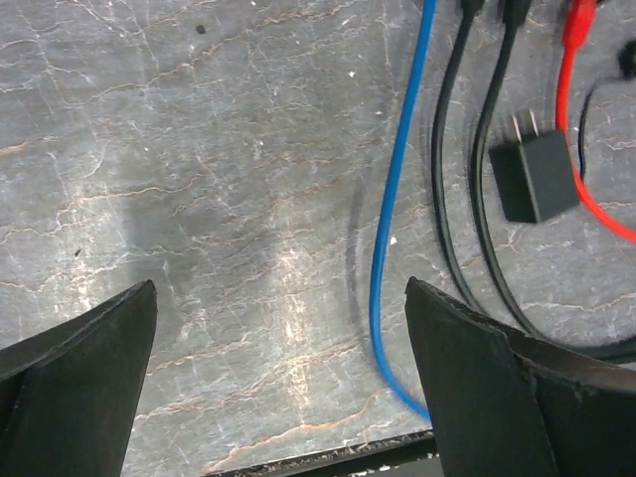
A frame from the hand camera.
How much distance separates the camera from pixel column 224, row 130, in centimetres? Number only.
21.9
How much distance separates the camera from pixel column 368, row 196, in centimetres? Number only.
24.9
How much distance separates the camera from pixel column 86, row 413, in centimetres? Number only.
9.4
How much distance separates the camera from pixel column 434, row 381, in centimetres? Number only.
12.6
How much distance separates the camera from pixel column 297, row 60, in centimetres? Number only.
22.7
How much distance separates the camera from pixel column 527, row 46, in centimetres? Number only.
27.3
